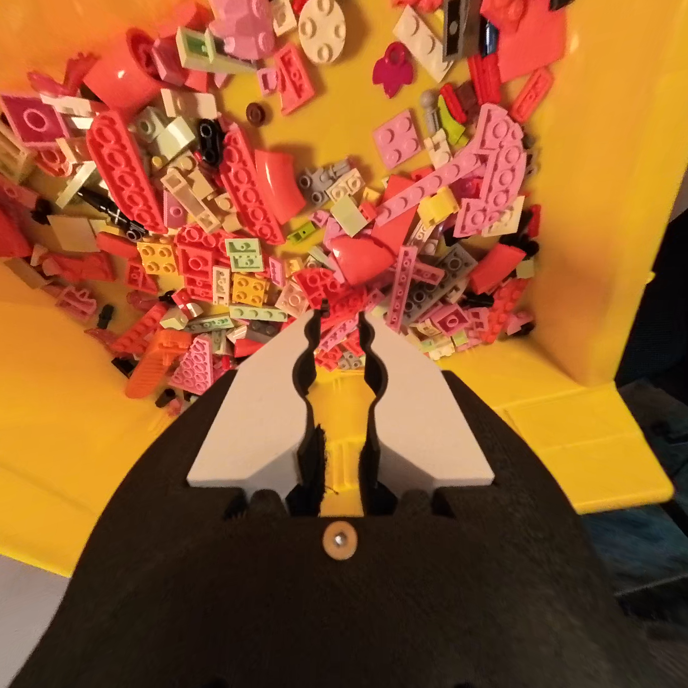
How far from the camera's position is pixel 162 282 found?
15.9 cm

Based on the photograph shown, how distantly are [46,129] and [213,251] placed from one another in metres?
0.068

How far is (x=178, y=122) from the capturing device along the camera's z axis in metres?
0.111

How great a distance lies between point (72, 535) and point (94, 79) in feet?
0.669

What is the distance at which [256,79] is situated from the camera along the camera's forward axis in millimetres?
111

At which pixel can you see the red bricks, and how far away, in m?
(346,297), 0.157 m

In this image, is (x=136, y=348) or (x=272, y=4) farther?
(x=136, y=348)

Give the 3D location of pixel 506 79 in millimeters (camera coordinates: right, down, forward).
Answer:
(62, -101, 110)

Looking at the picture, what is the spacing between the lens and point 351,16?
0.102 m

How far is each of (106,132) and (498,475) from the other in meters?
0.170

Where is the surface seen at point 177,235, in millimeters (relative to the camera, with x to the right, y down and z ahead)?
(-82, -53, 141)

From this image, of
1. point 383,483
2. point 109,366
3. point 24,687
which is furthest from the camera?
point 109,366

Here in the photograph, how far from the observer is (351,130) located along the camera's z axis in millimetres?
122

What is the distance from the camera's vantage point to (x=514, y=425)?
0.150 metres

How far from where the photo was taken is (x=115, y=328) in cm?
17.8

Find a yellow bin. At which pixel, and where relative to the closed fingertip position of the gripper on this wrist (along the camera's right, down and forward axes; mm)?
(595, 186), offset (96, -45, -42)

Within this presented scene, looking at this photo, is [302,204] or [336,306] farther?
[336,306]

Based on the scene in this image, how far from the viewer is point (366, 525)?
0.052 m

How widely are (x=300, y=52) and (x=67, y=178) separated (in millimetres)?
115
